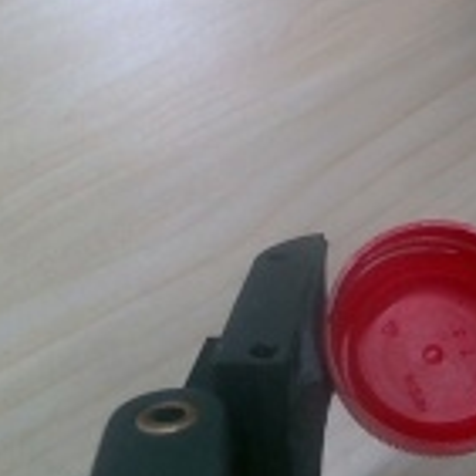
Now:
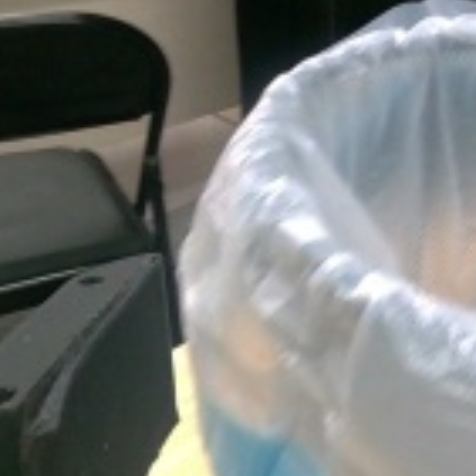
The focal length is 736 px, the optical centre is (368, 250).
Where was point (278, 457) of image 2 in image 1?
out of view
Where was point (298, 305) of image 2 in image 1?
out of view
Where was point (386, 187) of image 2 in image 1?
out of view
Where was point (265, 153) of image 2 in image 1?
out of view
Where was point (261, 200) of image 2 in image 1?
out of view
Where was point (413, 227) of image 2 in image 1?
out of view
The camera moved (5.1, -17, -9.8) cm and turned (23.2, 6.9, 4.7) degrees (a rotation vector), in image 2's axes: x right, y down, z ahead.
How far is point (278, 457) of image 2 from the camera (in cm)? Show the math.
Same point in image 1: out of view, so can't triangulate
Depth by eye ≈ 19.6 cm
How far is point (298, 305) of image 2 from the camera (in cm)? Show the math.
Same point in image 1: out of view, so can't triangulate
Depth by eye ≈ 16.2 cm
